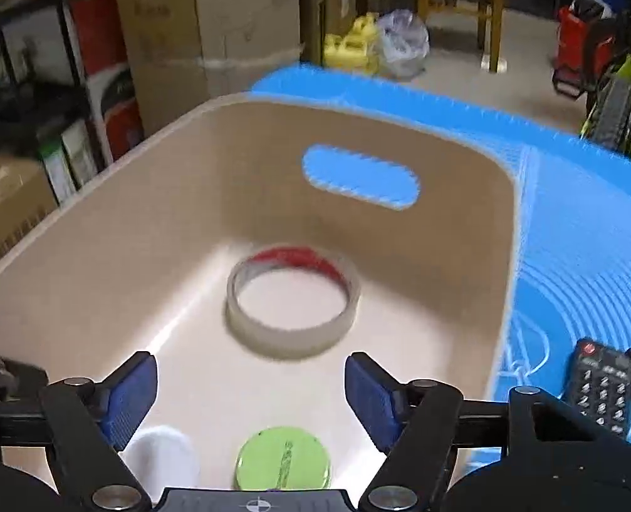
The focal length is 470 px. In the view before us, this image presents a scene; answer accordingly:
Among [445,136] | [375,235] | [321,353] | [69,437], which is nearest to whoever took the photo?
[69,437]

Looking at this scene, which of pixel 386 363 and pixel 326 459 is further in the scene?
pixel 386 363

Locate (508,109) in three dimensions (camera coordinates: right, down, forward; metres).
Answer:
(0.708, -0.521, 1.538)

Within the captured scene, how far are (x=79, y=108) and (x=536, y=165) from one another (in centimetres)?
97.0

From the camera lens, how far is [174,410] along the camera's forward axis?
0.841 feet

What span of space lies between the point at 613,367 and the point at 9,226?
0.996 meters

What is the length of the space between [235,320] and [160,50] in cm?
83.1

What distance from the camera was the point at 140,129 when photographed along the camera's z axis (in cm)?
114.0

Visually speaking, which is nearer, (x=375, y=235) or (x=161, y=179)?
(x=161, y=179)

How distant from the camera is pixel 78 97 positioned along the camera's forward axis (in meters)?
0.943

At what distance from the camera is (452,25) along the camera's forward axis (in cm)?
221.5

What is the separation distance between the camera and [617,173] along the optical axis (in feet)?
1.492

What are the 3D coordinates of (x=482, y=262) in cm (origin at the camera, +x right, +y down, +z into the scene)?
(9.7, 0.4, 25.9)

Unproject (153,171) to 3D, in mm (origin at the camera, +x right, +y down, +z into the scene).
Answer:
(-94, -50, 261)

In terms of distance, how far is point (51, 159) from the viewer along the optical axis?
0.944 metres

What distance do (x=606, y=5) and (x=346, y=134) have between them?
1972mm

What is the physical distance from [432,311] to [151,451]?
0.197 m

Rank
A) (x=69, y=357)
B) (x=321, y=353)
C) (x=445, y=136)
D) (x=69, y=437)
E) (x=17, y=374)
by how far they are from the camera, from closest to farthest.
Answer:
(x=69, y=437)
(x=17, y=374)
(x=69, y=357)
(x=445, y=136)
(x=321, y=353)

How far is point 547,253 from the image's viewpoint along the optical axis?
0.362 metres

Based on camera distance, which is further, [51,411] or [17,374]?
[17,374]

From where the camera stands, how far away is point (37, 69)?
0.957 meters

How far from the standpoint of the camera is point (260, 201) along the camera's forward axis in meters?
0.335

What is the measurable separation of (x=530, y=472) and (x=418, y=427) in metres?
0.024
